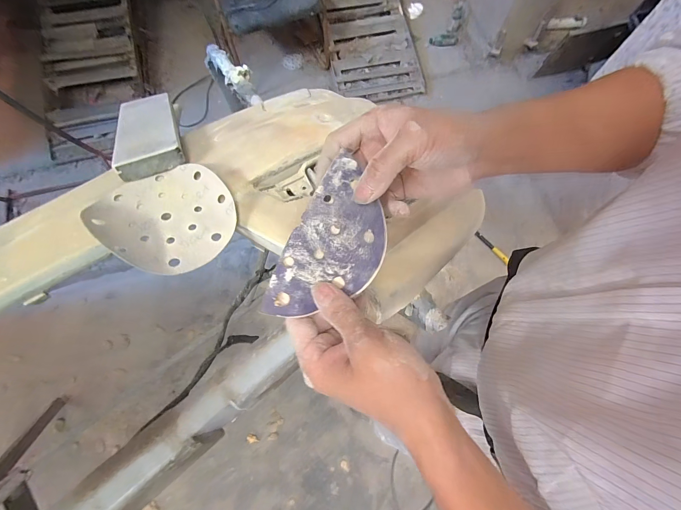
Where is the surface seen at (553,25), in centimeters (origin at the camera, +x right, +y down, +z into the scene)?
(133.0, -143.3, 188.5)

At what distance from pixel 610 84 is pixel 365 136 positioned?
21.4 cm

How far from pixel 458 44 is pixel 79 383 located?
8.616ft

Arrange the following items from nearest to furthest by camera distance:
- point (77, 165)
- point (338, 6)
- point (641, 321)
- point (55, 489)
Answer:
point (641, 321)
point (55, 489)
point (77, 165)
point (338, 6)

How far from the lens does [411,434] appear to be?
19.7cm

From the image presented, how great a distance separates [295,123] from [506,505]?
0.456 metres

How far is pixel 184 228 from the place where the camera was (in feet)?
1.025

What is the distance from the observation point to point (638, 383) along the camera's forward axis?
7.32 inches

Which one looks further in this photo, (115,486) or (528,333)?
(528,333)

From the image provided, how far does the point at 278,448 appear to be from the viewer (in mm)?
1173

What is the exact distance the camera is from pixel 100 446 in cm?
118.2

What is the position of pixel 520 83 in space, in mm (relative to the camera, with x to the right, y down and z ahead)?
(1068, -1021, 1791)

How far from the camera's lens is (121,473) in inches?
9.20

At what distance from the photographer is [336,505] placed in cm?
112.0

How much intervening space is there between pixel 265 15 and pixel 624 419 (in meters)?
1.766

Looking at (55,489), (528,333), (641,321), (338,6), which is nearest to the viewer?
(641,321)

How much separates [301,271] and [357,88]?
1.784m

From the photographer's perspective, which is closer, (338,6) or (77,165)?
(77,165)

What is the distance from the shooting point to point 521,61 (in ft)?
5.839

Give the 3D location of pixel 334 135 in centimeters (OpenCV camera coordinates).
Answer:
(-0.5, -10.3, 25.8)

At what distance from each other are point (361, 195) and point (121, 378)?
1473 millimetres

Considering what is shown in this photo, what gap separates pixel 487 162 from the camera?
25.7 cm

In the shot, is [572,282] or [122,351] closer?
[572,282]
